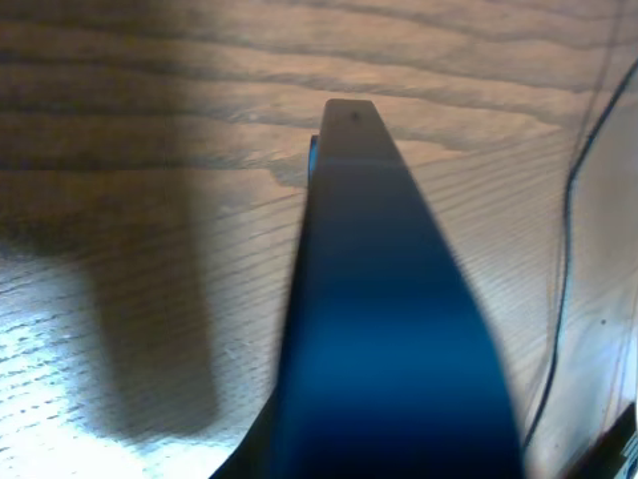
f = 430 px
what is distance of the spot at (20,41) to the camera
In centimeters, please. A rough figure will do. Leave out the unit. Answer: 10
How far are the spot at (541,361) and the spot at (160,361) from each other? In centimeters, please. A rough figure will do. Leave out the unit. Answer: 30
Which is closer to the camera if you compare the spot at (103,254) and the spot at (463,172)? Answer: spot at (103,254)
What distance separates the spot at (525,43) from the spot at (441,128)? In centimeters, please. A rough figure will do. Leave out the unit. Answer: 8
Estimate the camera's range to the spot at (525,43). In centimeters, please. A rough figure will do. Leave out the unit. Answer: 22
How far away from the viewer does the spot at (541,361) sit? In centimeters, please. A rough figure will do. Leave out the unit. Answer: 33
